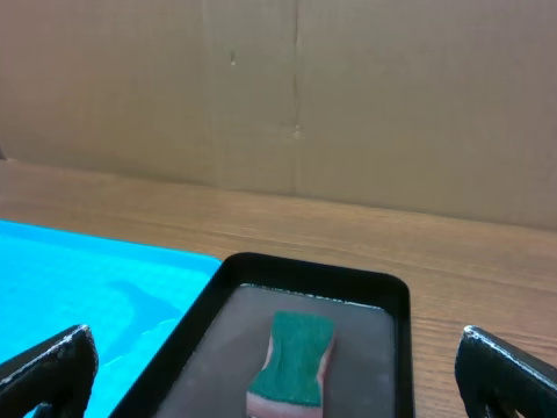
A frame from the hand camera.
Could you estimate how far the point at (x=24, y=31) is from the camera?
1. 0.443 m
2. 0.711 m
2
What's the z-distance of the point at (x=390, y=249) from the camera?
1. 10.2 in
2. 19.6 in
2
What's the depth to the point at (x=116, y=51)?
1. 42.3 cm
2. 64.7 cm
2
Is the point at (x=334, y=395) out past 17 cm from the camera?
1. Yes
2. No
1
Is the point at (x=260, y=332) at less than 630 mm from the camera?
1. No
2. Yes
2
